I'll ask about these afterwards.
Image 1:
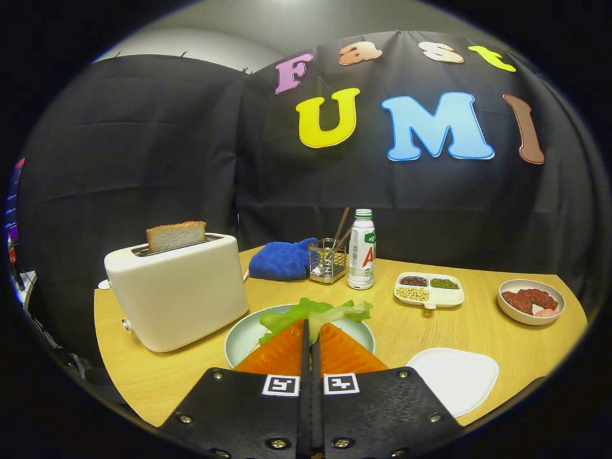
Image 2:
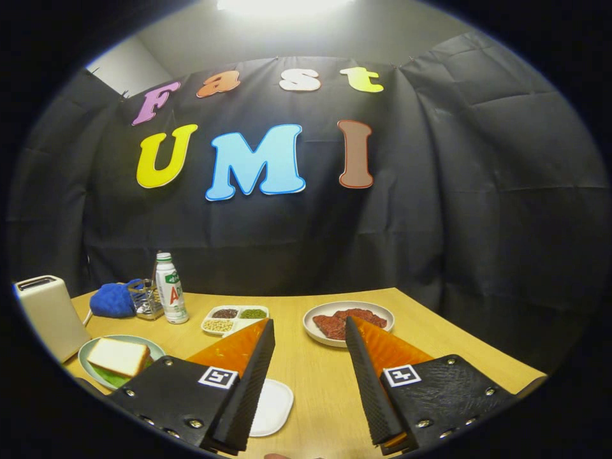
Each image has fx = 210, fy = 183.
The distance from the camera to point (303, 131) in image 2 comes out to twenty-seven inches.
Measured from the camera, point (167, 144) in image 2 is twenty-six inches away.
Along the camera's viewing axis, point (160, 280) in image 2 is sixteen inches out.
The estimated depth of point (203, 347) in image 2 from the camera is thirteen inches.
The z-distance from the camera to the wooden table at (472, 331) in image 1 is nine inches.
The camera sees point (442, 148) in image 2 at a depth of twenty-five inches.
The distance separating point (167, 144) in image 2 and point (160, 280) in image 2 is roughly twenty-six inches.
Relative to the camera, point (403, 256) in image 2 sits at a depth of twenty-seven inches.
